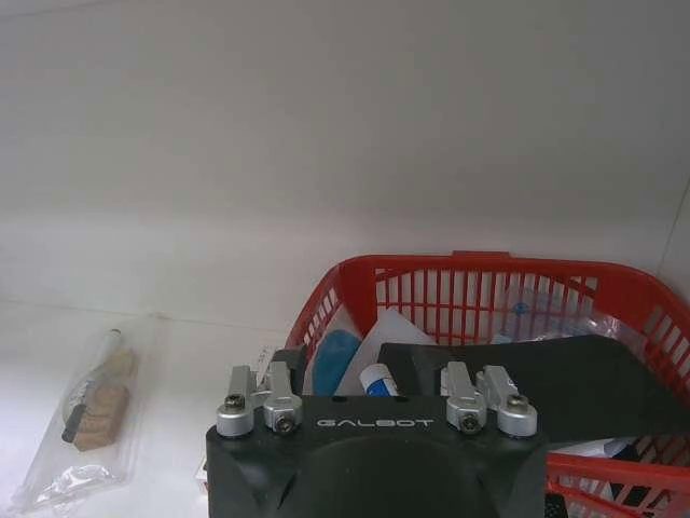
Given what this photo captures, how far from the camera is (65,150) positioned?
41.1cm

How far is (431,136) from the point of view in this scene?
302 millimetres

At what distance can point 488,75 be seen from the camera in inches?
10.66

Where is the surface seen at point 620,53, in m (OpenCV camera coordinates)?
(0.165, -0.123, 0.245)

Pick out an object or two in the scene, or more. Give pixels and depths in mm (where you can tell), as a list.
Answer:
- clear bag (92, 405)
- red basket (474, 281): 363 mm

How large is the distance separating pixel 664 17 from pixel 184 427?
0.452 meters

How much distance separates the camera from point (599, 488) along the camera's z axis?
0.646ft

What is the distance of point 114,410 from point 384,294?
271mm

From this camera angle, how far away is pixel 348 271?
36.9 centimetres

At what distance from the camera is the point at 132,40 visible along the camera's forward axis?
32.8 cm

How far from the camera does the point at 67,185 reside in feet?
1.431

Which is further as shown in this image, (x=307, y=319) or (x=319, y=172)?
(x=319, y=172)

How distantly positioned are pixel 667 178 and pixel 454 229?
14.2 centimetres

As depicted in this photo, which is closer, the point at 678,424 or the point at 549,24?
the point at 678,424

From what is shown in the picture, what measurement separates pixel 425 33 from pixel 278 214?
18.6 centimetres

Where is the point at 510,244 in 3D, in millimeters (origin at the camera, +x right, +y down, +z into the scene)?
(134, -14, 330)

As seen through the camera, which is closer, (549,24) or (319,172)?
(549,24)

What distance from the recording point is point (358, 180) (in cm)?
33.8
